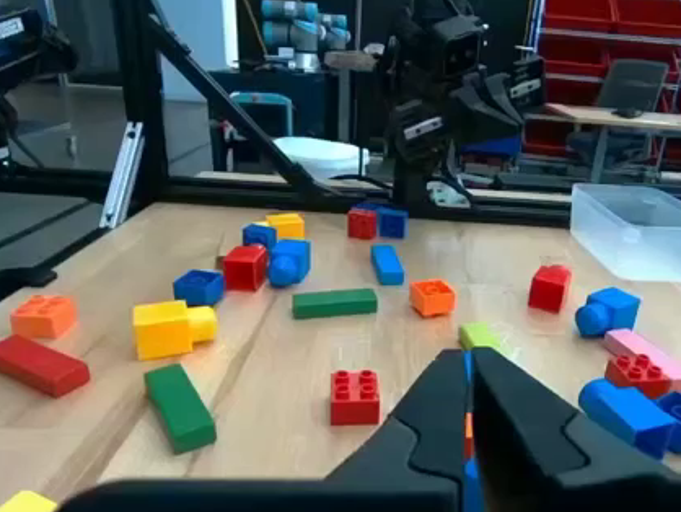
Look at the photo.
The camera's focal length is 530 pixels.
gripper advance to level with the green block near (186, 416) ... 0.169m
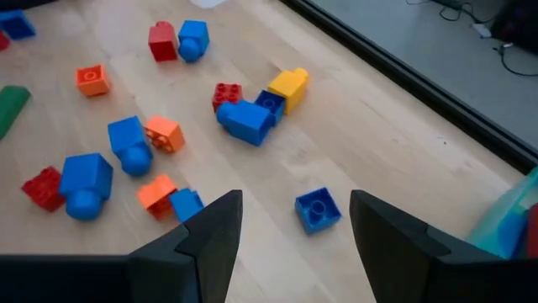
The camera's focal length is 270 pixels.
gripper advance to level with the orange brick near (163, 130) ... 0.179m
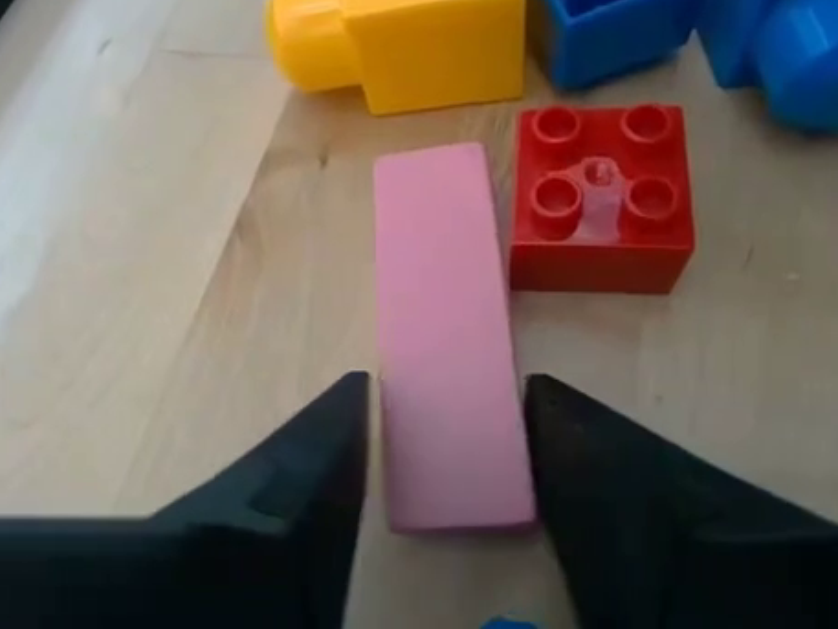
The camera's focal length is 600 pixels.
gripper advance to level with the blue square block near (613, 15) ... 0.038m
